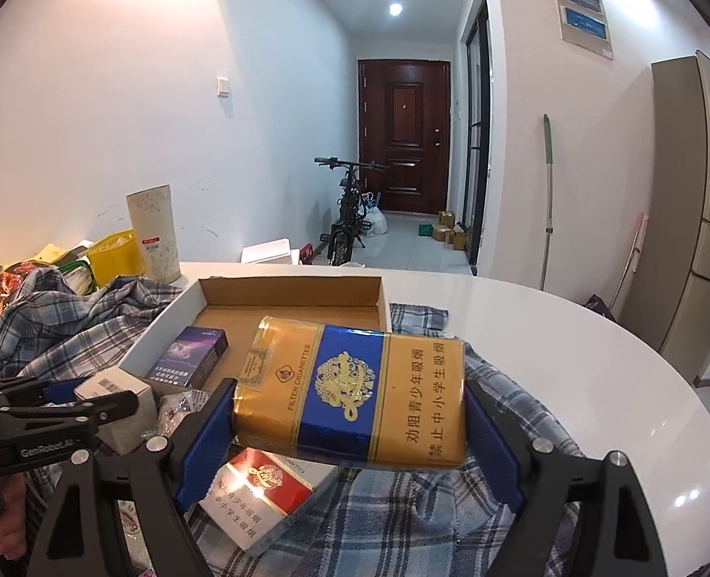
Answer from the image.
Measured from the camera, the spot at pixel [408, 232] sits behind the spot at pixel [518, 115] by 2.27 m.
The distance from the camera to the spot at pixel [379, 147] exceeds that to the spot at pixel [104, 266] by 3.38 m.
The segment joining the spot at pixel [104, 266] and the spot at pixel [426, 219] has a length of 3.79 m.
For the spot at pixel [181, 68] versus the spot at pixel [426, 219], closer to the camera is the spot at pixel [181, 68].
